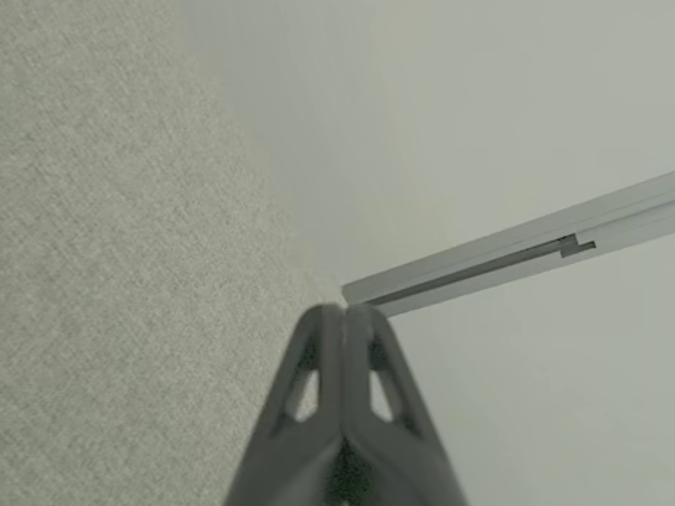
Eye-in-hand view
Distance from the spot at pixel <621, 475> to the spot at pixel <336, 84>? (in m) Round it. Answer in a sentence.
The distance is about 0.57 m.
Distance from the spot at pixel <57, 109> to the spot at pixel <366, 112>? (in m) Round it. Answer in a sentence.
The distance is about 0.46 m.
Distance from the spot at pixel <511, 247> to the spot at pixel <574, 204>? (in m) Round it. Answer in a sentence.
The distance is about 0.08 m.
At what distance from the camera does the spot at pixel <621, 475> appear? (in m) Round it. Tell me briefly.
About 0.84 m from the camera.
Please report the distance between the lens and the spot at pixel <511, 247>. (in m) Round it. Answer in a sentence.
It's about 0.73 m away.
Which is further off, the spot at pixel <515, 399> or the spot at pixel <336, 84>? Answer in a sentence.
The spot at pixel <515, 399> is further.
Tell me how far into the scene the spot at pixel <57, 109> sits, measured from the camera. (in m) Round it. Answer in a sentence.
That's 0.25 m.
